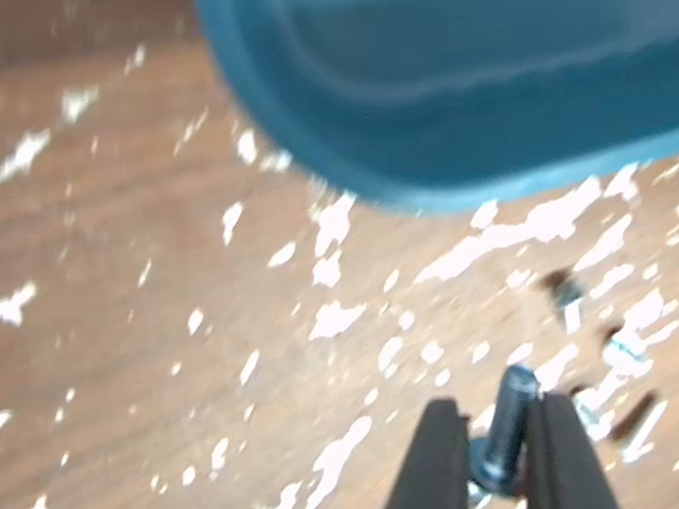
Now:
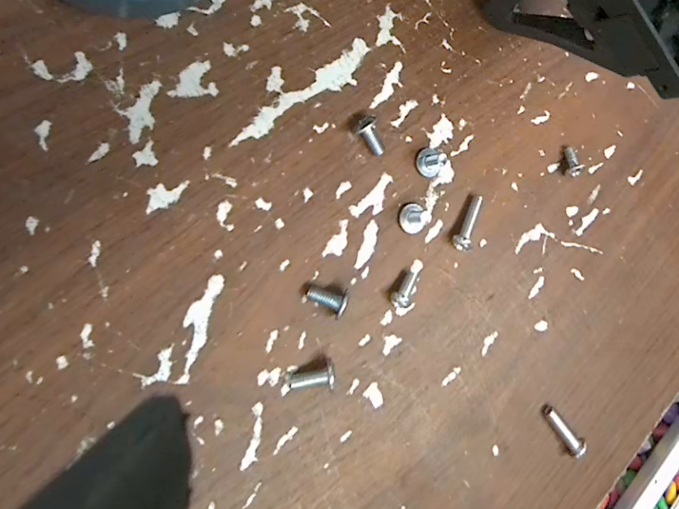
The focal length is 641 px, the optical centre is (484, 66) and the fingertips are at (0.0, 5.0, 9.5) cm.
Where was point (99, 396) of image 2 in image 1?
out of view
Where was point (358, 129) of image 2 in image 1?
[556, 289]
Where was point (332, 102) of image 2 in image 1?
[537, 252]
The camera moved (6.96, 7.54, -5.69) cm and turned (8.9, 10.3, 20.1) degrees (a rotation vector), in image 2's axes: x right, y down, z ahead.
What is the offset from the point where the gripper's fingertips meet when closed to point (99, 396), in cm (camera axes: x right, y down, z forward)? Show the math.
In image 1: out of view, so can't triangulate
Estimated depth: about 21.0 cm
Right of the camera: about -12.7 cm
Down from the camera: about 10.1 cm
Offset = (right, down, depth) - fingertips = (-12.7, 10.1, 21.0) - (0.0, 5.0, 9.5) = (-12.7, 5.1, 11.5) cm
Between the fingers? no
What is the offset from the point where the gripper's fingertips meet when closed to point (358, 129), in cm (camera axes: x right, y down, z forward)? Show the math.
In image 1: (556, 289)
Lens distortion: small
With the camera's turn undone = (556, 289) rotated by (-8.9, -10.3, -20.1) degrees = (537, 381)
Disparity in y = 381 - 129 = 252 px
Pixels from centre = 381 - 66 = 315 px
Depth = (focal length * move down - pixels from centre * move ahead) / disparity = (641 * 7.54 - 315 * (-5.69)) / 252 = (4833.14 - (-1792.35)) / 252 = 6625.49 / 252 = 26.3 cm
Right of the camera: about -5.2 cm
Down from the camera: about 2.4 cm
Offset = (right, down, depth) - fingertips = (-5.2, 2.4, 26.3) - (0.0, 5.0, 9.5) = (-5.2, -2.6, 16.8) cm
Between the fingers? no
